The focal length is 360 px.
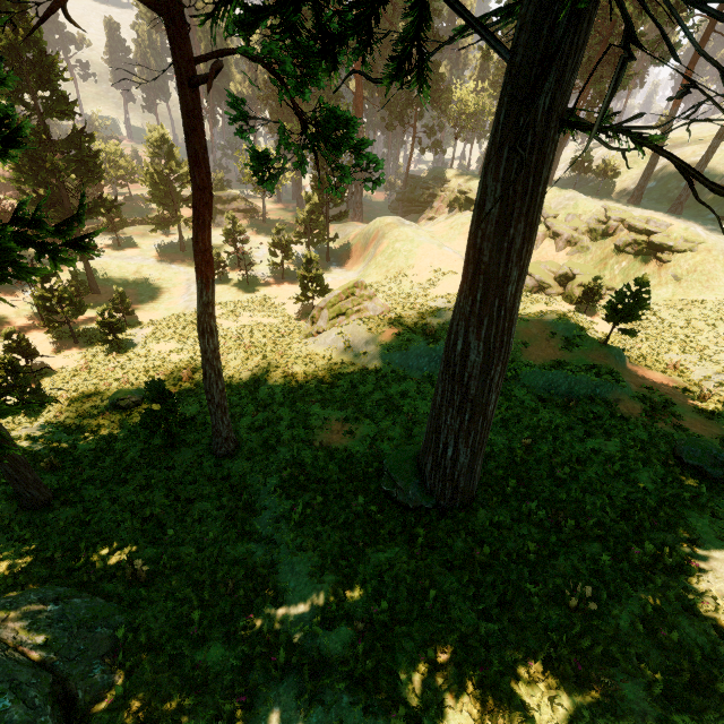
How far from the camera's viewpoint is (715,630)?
7.43 m

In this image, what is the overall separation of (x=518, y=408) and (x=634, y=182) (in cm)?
5224

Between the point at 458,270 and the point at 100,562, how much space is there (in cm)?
3442

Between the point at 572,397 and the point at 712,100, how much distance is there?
14.8m

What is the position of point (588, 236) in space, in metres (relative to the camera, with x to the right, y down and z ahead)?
(22.77, -12.55, 36.34)

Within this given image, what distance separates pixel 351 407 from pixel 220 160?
80.2 metres

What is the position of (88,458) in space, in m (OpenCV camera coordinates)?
(-11.44, 4.05, 15.16)

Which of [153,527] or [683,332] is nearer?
[153,527]

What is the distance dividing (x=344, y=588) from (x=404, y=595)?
148 centimetres

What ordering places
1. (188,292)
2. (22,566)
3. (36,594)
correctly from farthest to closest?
1. (188,292)
2. (22,566)
3. (36,594)

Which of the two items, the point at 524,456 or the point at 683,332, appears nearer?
the point at 524,456

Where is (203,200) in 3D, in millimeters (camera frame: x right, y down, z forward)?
(-4490, -4554, 10227)

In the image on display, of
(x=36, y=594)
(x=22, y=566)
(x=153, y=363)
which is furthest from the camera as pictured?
(x=153, y=363)

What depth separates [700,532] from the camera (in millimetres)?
9820

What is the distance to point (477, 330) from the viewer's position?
8.55 metres

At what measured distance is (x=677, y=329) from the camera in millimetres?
27328

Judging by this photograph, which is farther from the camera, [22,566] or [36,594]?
[22,566]

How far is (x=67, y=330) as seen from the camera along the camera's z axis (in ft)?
101

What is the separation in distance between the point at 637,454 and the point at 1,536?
20.7 m

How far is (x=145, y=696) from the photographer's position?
729cm

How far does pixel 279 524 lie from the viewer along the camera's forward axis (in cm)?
1119

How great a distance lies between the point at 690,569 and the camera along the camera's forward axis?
354 inches

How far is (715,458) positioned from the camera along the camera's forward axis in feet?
37.3
